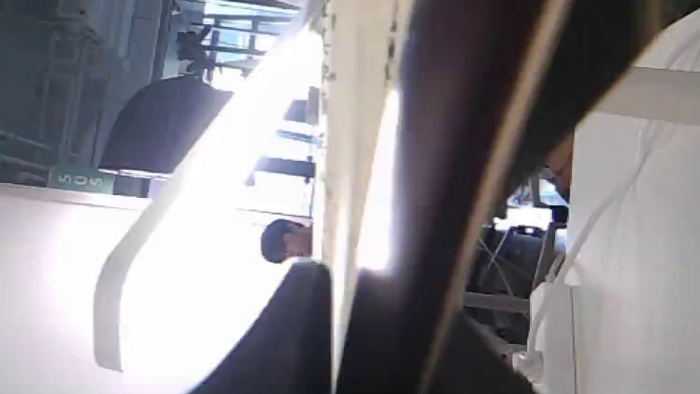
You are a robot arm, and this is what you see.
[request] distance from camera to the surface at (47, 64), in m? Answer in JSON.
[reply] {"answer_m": 5.4}
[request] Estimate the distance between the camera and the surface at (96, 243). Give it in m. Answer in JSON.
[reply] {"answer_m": 4.1}
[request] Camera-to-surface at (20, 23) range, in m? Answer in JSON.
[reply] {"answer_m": 5.1}
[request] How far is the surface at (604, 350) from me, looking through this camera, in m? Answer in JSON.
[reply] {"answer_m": 0.8}
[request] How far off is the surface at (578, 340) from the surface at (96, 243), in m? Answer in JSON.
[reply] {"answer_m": 3.5}
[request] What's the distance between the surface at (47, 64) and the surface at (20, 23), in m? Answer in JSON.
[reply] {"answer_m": 0.4}
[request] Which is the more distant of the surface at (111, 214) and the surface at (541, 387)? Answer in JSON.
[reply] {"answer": "surface at (111, 214)"}
